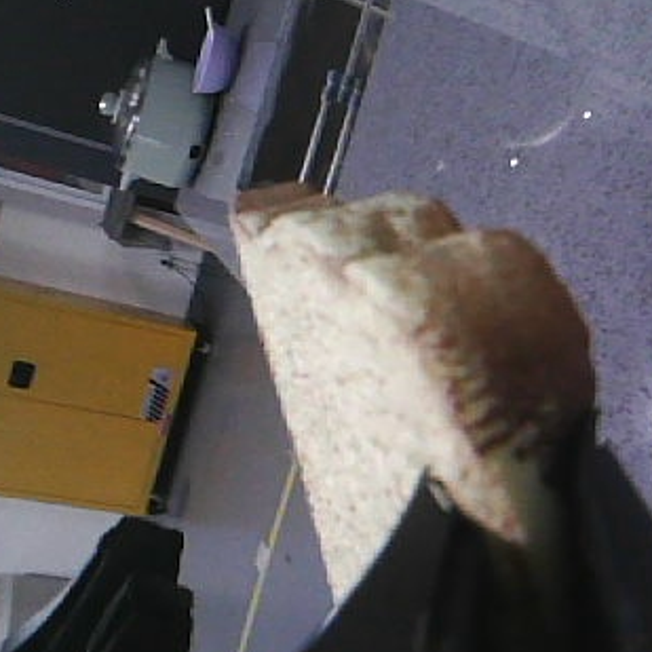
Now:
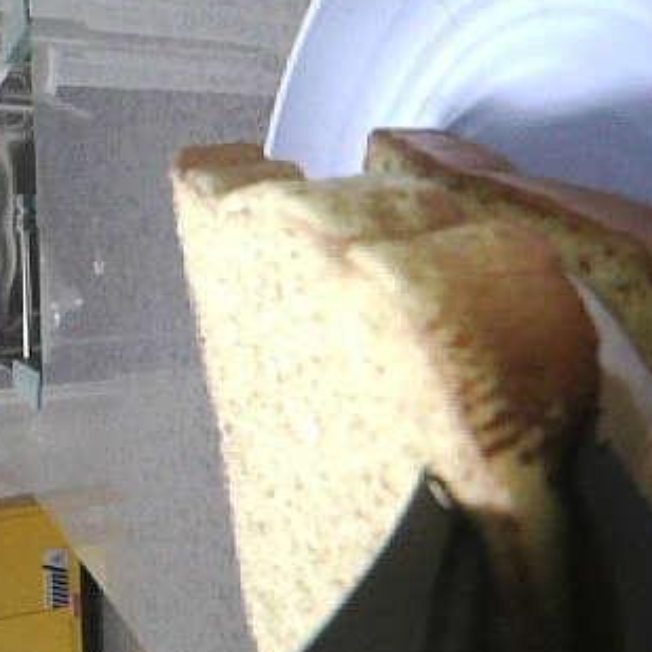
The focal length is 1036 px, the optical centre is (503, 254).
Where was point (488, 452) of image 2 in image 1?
moved
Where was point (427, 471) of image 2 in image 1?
moved
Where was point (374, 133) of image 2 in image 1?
out of view
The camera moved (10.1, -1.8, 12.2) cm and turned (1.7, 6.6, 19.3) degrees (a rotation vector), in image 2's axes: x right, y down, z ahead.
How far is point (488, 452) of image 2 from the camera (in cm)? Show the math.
Match in image 1: it moved, so can't triangulate
Depth by eye: about 9.8 cm
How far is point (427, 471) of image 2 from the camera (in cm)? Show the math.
Match in image 1: it moved, so can't triangulate
Depth by eye: about 10.6 cm
